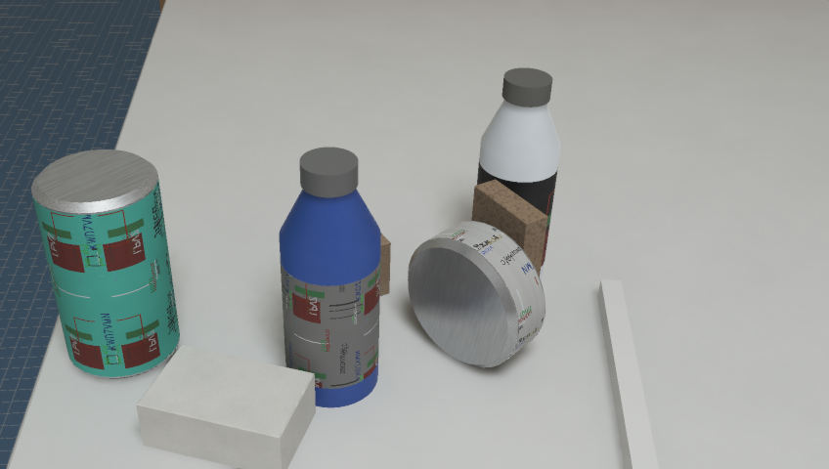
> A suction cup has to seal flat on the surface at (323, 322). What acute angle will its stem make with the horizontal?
approx. 0 degrees
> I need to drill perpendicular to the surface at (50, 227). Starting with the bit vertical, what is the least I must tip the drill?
approx. 90 degrees
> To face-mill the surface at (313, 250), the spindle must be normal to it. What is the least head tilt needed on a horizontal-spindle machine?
approx. 26 degrees
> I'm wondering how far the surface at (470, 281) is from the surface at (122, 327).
approx. 0.198 m
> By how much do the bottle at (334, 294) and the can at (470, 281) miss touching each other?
approx. 0.033 m
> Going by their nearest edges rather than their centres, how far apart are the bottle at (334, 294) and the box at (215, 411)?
approx. 0.006 m
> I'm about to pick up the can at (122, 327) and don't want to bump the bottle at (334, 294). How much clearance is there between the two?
approx. 0.070 m
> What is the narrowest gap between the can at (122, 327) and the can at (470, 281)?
approx. 0.141 m
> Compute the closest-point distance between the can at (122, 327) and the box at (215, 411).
approx. 0.022 m
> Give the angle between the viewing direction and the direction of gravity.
approx. 57 degrees
